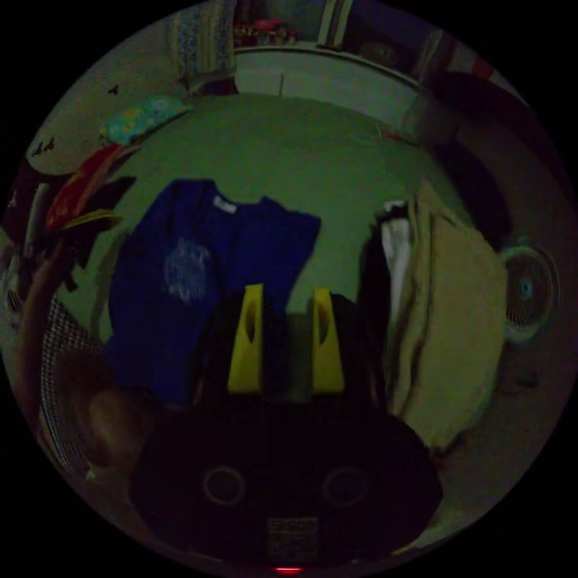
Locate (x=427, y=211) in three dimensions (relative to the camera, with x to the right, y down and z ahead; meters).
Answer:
(0.182, -0.109, 0.166)

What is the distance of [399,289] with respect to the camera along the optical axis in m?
0.181

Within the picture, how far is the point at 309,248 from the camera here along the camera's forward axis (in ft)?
1.019

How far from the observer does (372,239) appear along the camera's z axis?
0.336 meters

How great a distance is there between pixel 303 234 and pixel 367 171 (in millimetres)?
357

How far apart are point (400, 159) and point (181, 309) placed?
91.7 cm

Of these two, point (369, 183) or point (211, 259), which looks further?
point (369, 183)

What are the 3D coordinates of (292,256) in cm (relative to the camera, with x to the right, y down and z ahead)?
(0.4, -6.6, 30.3)

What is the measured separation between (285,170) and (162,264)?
14.45 inches

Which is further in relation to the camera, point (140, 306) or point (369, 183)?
point (369, 183)

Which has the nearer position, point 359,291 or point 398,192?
point 359,291

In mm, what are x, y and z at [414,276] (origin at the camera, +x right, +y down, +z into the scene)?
(141, -19, 163)

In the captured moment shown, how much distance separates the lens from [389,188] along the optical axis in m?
0.404

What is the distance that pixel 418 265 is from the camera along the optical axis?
161 millimetres

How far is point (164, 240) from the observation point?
0.292 m

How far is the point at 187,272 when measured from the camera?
0.281 meters

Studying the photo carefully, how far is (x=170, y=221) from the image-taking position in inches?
11.97

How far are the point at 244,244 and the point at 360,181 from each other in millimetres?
373

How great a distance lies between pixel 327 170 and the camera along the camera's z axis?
0.392 m

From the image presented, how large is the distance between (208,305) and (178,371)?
0.131 meters

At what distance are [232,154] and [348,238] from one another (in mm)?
421
